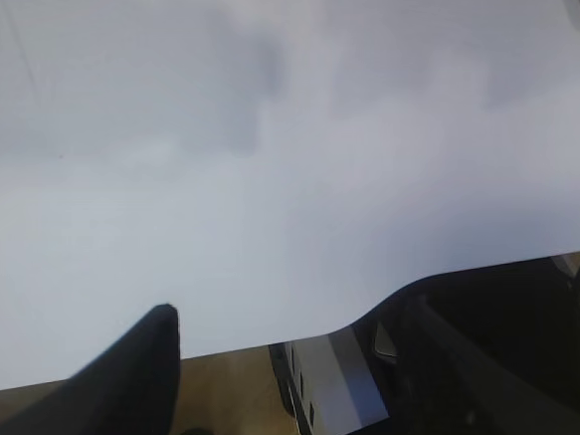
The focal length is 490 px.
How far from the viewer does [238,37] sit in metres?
0.197

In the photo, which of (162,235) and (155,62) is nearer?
(155,62)

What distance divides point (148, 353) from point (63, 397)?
0.019m

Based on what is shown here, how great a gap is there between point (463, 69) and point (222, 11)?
10.3cm

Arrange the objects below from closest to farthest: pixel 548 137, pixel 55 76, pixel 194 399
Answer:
pixel 55 76 < pixel 548 137 < pixel 194 399

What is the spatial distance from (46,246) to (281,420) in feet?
3.208

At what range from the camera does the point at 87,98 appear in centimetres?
20.0

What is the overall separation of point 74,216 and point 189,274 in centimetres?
5.8

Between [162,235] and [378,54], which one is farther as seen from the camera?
[162,235]

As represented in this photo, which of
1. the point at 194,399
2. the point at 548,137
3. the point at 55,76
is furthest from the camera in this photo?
the point at 194,399

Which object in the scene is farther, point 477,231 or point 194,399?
point 194,399

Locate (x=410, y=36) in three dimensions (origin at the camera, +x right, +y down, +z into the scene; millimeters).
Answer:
(50, -75, 203)

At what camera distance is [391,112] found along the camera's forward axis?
21.4 centimetres

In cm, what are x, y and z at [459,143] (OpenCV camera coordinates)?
(7.6, -3.3, 22.2)

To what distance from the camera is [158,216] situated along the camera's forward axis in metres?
0.222

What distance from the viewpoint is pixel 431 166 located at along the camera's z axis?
0.738ft

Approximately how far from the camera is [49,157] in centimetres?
20.8

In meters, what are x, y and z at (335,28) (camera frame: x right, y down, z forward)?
(0.019, -0.077, 0.199)

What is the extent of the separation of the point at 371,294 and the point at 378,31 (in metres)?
0.124

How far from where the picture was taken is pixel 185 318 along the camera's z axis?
0.795ft

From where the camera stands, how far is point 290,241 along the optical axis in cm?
23.2

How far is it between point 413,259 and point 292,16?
0.413ft

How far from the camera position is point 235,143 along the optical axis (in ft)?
0.698
